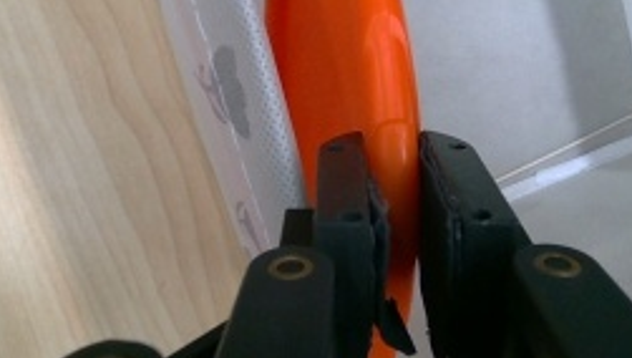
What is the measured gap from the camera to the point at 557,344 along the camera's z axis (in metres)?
0.06

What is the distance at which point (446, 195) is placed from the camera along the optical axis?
8.2 cm

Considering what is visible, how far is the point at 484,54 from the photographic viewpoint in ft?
1.02

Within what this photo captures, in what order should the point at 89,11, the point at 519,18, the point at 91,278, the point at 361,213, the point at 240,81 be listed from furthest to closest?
the point at 519,18
the point at 91,278
the point at 89,11
the point at 240,81
the point at 361,213

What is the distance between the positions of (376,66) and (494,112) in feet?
0.79

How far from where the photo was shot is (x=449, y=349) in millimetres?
79

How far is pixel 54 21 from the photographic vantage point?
259 millimetres

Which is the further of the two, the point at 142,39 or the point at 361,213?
the point at 142,39

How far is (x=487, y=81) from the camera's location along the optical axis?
1.030ft

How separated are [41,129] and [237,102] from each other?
0.20 meters

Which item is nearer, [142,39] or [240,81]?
[240,81]

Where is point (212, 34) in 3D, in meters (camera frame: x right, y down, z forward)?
(-0.020, -0.028, 0.104)

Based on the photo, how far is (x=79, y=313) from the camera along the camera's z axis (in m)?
0.28

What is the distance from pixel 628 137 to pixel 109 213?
1.028ft

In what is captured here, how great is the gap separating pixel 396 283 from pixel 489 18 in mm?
256

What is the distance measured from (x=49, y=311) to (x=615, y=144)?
338mm

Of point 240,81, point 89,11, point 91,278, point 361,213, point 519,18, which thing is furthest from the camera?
point 519,18

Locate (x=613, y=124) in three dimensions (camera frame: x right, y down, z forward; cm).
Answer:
(19.0, -3.5, 33.8)

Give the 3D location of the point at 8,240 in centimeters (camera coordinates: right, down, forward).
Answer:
(-14.5, 2.9, 26.9)

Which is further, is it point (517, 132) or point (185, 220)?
point (517, 132)

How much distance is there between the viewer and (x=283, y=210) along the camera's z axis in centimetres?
8.6

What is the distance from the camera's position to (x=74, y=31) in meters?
0.26
